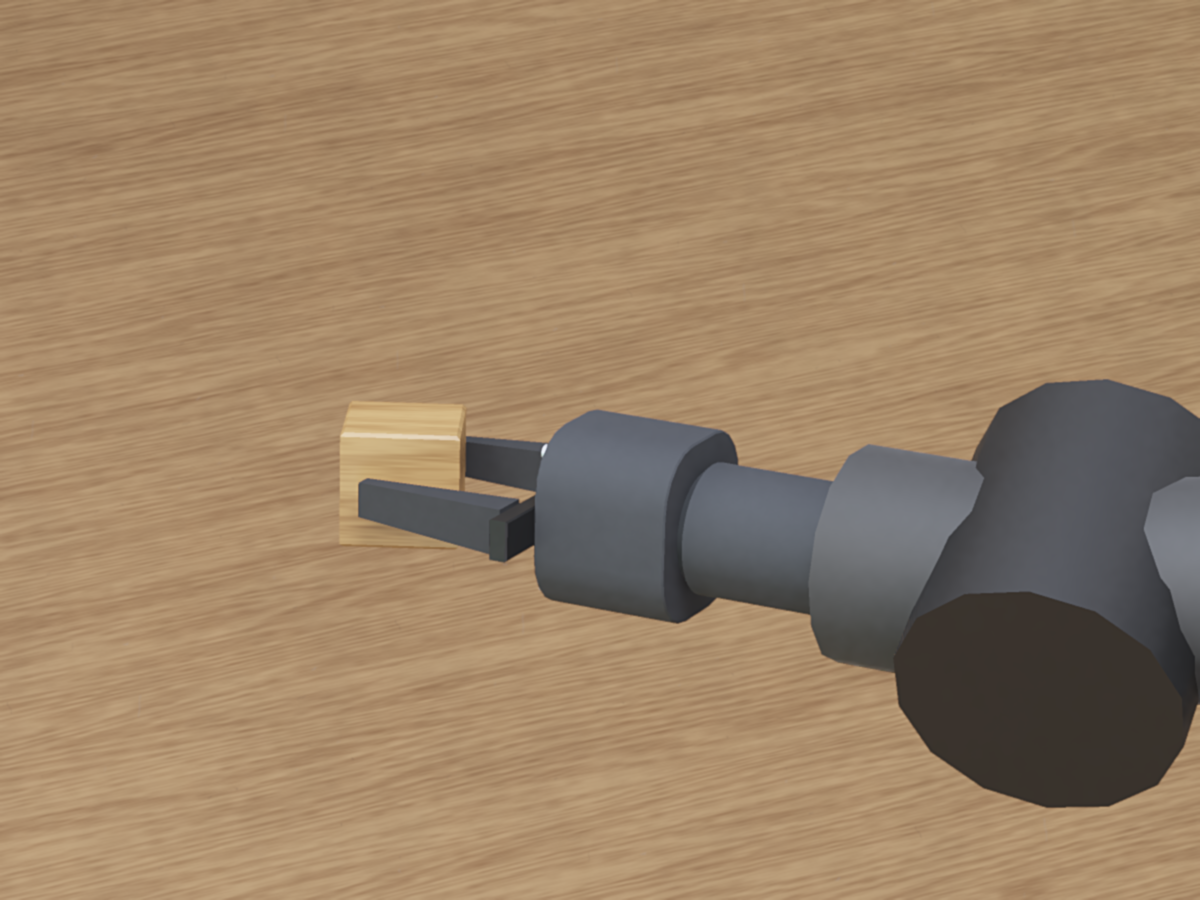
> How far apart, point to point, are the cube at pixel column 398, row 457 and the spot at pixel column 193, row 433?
1.47 m
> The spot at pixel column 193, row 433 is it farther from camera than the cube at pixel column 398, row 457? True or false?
true
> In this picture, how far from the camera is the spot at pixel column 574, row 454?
1.30 m
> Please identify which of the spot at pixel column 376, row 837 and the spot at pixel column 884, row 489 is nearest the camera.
the spot at pixel column 884, row 489
